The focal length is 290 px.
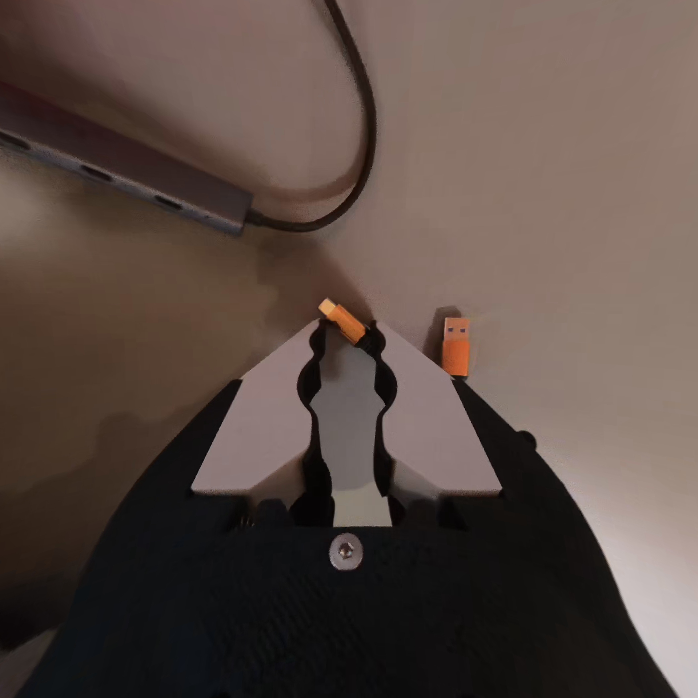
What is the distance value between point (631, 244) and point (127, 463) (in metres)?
0.29

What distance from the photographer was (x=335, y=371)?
159 millimetres

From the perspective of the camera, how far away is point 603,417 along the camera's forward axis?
0.532 feet

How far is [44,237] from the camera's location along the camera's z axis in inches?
5.86

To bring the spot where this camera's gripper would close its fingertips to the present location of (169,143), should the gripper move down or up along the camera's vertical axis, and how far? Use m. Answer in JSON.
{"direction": "up", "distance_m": 0.087}

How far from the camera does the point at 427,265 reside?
0.15 metres

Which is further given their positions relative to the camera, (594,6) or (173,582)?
(594,6)

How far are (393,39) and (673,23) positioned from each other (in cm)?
12.9

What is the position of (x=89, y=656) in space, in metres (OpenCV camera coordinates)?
(-0.036, 0.042, 0.040)

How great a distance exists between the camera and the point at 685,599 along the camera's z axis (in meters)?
0.18

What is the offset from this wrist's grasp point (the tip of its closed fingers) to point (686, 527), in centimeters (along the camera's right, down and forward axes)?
(19.7, 11.8, 1.8)

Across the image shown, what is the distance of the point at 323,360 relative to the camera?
158mm

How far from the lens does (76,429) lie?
163 millimetres

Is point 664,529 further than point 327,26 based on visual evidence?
Yes

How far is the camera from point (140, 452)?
165mm

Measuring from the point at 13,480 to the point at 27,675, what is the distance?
94mm

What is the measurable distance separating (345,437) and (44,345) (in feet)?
0.55

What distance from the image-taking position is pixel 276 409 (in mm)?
84

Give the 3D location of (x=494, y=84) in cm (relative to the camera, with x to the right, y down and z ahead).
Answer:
(6.9, -12.6, 13.9)

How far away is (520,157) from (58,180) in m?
0.23

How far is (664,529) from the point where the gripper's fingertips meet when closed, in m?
0.22

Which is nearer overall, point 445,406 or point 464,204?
point 445,406

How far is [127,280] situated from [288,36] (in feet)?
0.46

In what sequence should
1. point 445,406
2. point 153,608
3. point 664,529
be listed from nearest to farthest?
point 153,608 < point 445,406 < point 664,529

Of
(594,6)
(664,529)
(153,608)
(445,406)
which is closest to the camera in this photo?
(153,608)

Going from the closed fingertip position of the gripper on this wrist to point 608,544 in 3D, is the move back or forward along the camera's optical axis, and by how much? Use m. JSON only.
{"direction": "forward", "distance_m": 0.019}

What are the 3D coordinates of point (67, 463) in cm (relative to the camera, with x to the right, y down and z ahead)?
(-15.9, 6.5, 16.5)
